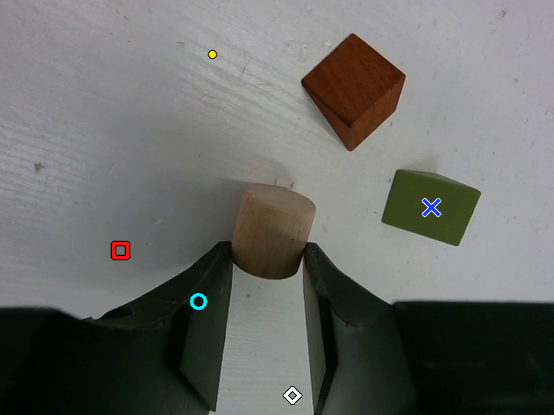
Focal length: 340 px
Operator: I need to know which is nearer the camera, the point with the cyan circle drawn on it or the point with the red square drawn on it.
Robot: the point with the cyan circle drawn on it
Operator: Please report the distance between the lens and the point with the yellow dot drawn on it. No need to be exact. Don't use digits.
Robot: one hundred nineteen millimetres
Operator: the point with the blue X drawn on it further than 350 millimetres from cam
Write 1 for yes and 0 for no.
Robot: 0
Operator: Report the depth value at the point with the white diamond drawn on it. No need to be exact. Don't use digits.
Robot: two hundred three millimetres
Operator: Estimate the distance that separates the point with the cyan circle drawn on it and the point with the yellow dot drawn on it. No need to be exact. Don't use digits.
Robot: eighty-five millimetres
